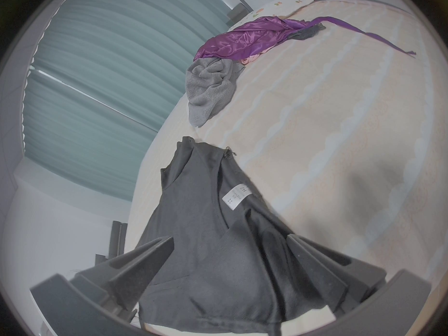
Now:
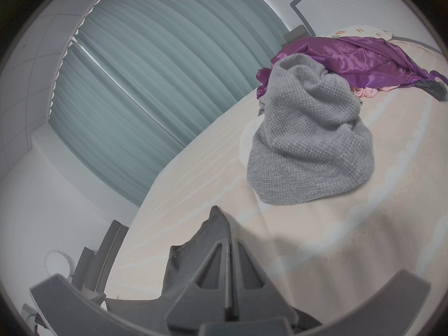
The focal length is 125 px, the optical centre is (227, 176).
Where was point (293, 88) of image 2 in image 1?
[192, 79]
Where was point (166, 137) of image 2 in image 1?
[139, 129]
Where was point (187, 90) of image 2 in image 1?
[147, 82]
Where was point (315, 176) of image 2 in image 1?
[205, 107]
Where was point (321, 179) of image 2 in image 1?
[206, 107]
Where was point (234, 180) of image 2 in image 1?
[188, 128]
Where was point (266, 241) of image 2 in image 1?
[197, 139]
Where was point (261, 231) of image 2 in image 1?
[196, 137]
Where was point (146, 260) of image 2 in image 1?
[150, 201]
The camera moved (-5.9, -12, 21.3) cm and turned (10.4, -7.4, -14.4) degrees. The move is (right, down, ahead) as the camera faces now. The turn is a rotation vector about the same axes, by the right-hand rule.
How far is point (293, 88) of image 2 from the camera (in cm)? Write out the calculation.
Match in image 1: (192, 79)
Lens distortion: too large to triangulate
Depth ≈ 9.6 cm
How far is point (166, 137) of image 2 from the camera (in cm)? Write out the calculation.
Match in image 1: (139, 129)
Lens distortion: too large to triangulate
Depth ≈ 140.3 cm
